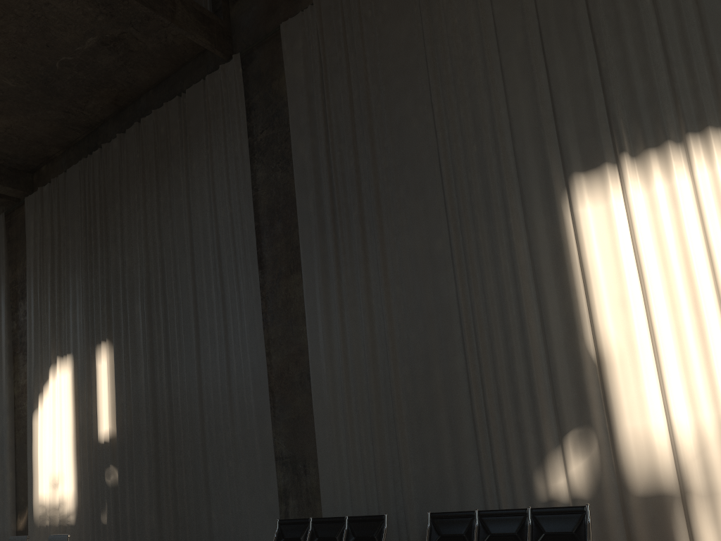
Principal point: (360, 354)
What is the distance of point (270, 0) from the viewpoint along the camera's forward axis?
10.7 m

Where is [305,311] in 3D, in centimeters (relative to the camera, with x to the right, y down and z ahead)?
(-84, -66, 942)

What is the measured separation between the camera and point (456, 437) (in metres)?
7.72

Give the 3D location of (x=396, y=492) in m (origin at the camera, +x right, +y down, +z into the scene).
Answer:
(0.47, 1.82, 8.19)

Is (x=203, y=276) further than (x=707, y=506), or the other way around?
(x=203, y=276)

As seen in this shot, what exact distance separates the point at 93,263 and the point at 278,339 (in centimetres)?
558

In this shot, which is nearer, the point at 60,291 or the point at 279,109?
the point at 279,109

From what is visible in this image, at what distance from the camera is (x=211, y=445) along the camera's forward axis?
411 inches

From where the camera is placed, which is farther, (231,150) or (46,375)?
(46,375)

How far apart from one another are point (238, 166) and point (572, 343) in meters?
6.54

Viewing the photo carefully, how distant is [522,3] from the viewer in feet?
25.0

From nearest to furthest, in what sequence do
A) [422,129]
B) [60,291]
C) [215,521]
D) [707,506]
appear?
[707,506] < [422,129] < [215,521] < [60,291]

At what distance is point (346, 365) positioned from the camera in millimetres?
8808

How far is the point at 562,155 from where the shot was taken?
7.26 meters

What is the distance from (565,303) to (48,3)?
9.57 meters

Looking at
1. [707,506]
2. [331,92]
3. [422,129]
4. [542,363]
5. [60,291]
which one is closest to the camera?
[707,506]

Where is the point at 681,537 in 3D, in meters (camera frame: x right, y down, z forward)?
(3.21, 1.84, 6.19)

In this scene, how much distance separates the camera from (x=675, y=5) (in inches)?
259

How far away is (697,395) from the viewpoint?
617 cm

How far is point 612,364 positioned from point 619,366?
7 cm

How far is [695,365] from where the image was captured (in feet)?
20.4

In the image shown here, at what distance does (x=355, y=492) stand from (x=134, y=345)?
5.87 m

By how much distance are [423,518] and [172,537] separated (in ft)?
16.8
